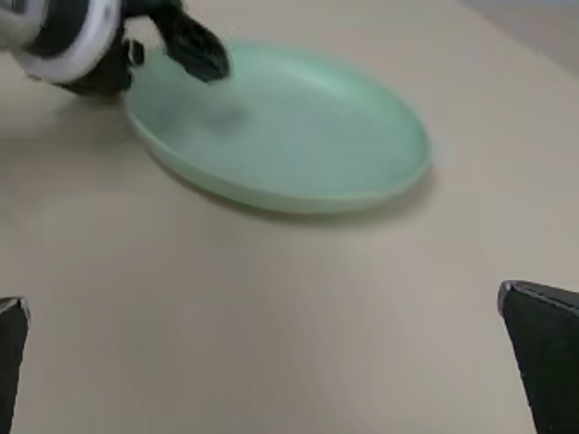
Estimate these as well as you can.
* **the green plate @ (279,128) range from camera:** 17.0 inches.
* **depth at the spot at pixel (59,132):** 14.7 inches.
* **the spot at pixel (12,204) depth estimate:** 12.4 inches.
